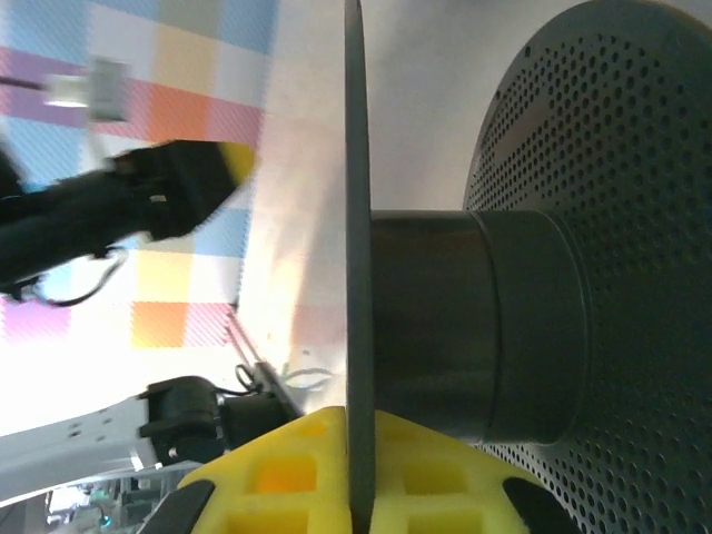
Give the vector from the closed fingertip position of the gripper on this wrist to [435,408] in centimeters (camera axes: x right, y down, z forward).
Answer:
(2.4, 0.7, 3.9)

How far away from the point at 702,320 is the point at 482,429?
0.233 ft

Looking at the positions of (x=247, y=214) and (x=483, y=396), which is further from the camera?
(x=247, y=214)

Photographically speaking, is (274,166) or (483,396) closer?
(483,396)

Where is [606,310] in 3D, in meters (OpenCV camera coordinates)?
(0.069, 0.011, 0.117)

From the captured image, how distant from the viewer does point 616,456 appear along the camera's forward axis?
11.2cm

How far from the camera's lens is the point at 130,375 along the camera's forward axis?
75.6 cm

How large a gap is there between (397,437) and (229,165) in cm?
27.3

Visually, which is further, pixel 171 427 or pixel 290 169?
pixel 290 169

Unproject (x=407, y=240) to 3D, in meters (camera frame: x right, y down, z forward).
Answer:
(0.018, -0.009, 0.140)

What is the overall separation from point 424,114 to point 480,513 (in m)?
0.298

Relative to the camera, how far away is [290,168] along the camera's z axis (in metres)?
0.560

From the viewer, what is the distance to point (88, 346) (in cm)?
71.4

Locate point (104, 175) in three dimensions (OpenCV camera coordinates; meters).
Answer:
(-0.175, -0.066, 0.308)

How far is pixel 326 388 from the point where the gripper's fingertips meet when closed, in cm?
34.9

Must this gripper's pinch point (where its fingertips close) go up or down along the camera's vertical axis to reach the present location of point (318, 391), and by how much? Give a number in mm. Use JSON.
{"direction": "down", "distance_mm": 90}

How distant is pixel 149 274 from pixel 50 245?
0.452 metres

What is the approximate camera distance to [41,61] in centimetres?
60.3

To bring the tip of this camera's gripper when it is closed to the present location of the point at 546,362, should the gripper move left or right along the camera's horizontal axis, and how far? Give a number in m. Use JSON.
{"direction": "right", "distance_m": 0.056}

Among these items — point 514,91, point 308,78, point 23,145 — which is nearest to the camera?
point 514,91

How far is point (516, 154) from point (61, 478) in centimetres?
49.3

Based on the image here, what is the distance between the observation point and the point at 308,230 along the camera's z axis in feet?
1.624

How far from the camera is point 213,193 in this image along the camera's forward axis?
30.7 cm

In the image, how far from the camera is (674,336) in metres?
0.095

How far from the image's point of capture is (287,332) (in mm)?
535

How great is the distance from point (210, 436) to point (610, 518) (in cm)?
42.2

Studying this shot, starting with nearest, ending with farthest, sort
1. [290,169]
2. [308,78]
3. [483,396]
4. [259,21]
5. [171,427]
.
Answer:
[483,396] → [171,427] → [308,78] → [290,169] → [259,21]
